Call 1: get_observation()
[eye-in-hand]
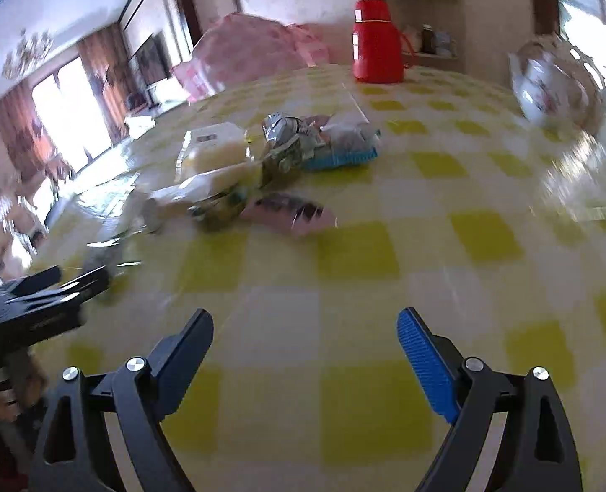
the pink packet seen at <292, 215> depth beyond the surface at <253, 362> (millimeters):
56
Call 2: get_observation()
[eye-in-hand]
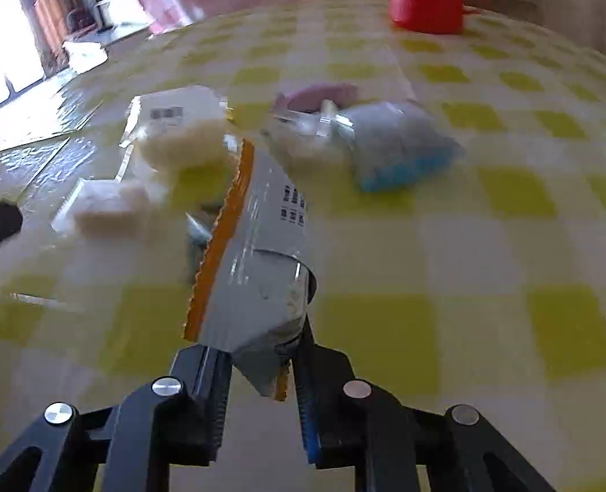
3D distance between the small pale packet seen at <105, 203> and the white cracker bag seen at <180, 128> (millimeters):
73
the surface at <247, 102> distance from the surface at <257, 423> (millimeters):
293
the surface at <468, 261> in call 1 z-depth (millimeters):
158
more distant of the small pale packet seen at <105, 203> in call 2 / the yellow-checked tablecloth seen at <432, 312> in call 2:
small pale packet
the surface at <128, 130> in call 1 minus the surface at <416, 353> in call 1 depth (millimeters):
3600
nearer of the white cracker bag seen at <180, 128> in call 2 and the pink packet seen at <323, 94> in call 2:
white cracker bag
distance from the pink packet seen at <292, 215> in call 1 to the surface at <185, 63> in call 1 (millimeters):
1217
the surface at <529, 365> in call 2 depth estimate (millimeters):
137
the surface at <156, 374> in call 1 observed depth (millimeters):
64
